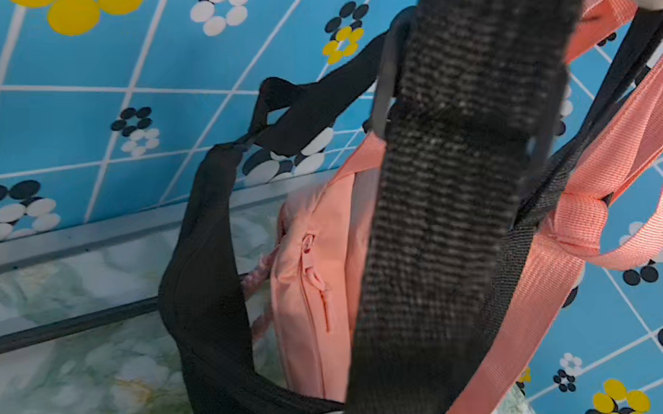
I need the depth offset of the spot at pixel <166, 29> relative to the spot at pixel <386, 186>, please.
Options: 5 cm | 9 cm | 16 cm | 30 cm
30 cm
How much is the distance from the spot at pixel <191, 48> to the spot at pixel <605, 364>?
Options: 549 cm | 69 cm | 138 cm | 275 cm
69 cm
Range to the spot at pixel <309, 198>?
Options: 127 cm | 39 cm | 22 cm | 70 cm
39 cm
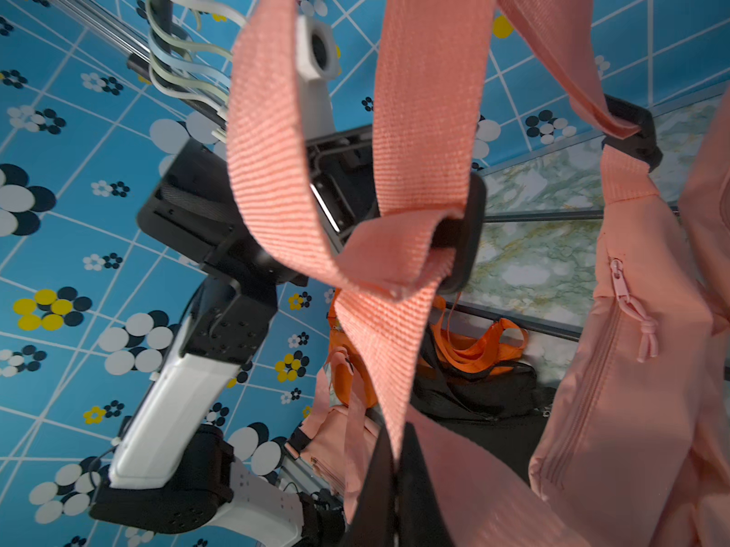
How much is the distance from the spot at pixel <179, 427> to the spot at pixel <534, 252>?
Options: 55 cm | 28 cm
55 cm
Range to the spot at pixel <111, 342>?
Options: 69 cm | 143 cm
69 cm
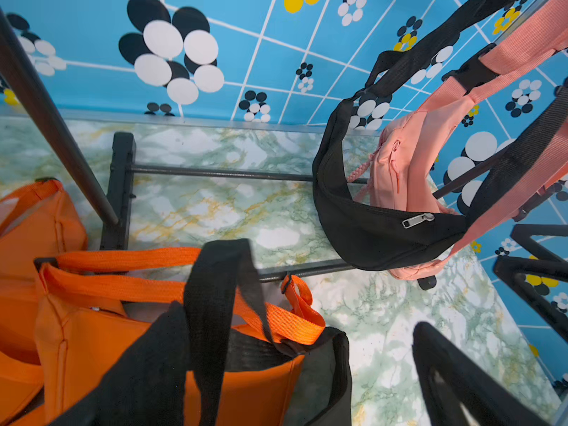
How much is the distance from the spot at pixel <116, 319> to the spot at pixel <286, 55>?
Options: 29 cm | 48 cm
48 cm
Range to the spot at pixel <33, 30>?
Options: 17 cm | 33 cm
33 cm
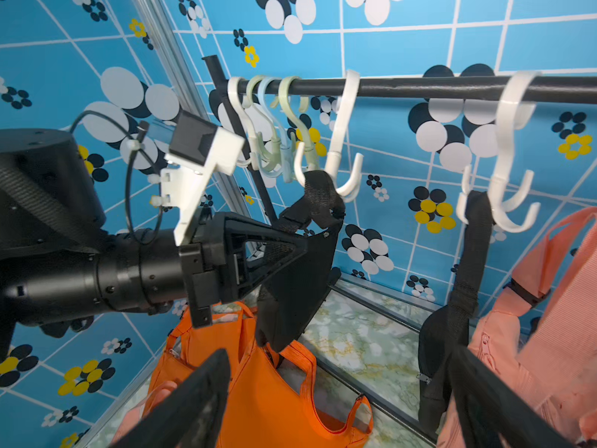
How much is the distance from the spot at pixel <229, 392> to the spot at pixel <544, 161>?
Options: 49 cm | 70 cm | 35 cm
70 cm
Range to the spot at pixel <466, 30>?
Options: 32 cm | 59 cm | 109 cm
32 cm
